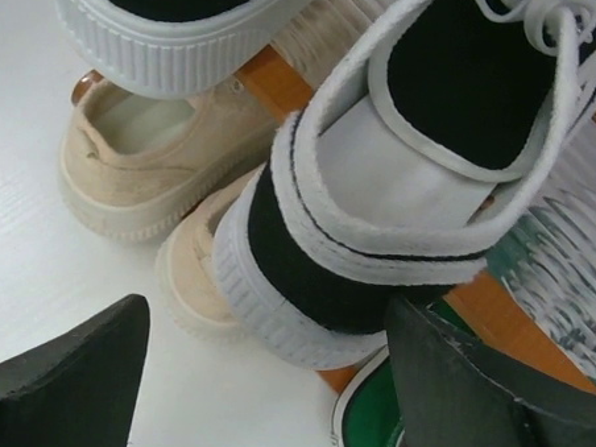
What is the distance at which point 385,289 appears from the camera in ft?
0.463

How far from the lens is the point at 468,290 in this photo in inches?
8.59

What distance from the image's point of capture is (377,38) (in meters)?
0.143

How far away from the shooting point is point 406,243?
0.133 m

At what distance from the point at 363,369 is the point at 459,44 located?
213 mm

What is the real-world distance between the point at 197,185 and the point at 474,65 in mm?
182

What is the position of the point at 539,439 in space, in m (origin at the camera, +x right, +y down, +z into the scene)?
(0.031, 0.028, 0.065)

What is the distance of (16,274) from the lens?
0.332m

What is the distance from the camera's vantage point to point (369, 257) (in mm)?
134

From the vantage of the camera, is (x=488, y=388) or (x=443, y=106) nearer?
(x=488, y=388)

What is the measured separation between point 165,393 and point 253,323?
7.70 inches

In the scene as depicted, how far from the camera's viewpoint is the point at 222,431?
33.0 centimetres

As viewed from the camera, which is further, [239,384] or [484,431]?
[239,384]

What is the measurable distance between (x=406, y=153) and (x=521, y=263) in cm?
19.2

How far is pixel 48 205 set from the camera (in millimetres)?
348

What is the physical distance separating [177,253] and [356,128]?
0.460 feet

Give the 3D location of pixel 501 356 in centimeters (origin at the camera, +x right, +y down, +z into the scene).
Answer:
(3.9, 2.6, 9.9)

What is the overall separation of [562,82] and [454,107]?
0.033 meters

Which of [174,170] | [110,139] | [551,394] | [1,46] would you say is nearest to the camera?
[551,394]

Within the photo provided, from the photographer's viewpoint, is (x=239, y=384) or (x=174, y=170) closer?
(x=174, y=170)

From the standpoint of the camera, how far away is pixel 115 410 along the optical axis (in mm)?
115

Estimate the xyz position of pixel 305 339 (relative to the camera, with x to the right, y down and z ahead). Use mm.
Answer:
(2, 36, 160)

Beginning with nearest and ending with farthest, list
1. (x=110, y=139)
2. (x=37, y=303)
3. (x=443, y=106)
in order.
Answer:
1. (x=443, y=106)
2. (x=110, y=139)
3. (x=37, y=303)
